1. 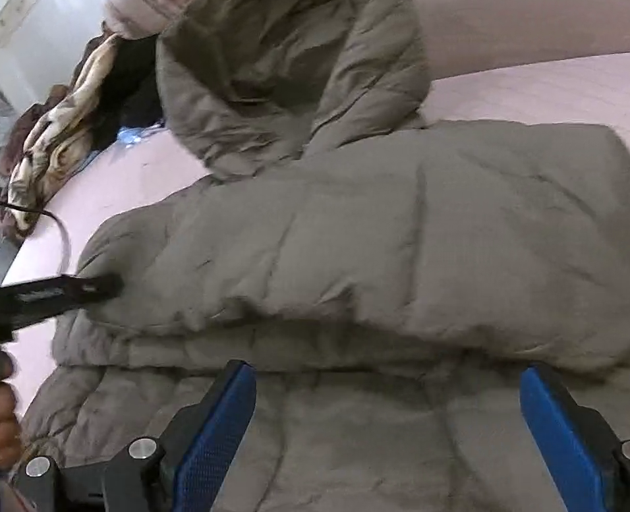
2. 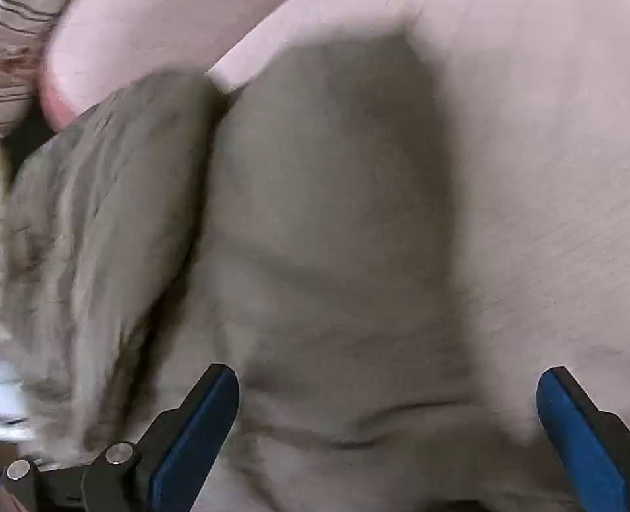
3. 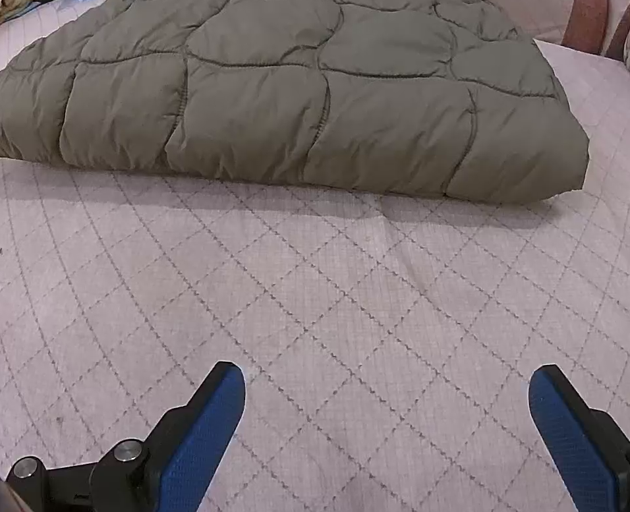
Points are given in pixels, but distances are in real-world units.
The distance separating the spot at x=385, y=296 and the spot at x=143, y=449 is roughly 18 centimeters.
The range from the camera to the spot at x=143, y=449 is 7 centimeters.
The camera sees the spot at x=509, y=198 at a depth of 27 centimeters.
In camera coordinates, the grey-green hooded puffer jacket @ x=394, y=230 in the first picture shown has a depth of 19 centimeters.
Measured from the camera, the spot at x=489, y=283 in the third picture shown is 24 centimeters away.
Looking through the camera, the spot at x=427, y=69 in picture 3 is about 25 centimeters away.
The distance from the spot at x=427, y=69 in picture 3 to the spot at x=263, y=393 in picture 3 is 23 centimeters.
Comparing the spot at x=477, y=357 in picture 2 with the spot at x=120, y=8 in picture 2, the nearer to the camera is the spot at x=477, y=357 in picture 2.
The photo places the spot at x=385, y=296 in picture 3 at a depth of 24 centimeters.
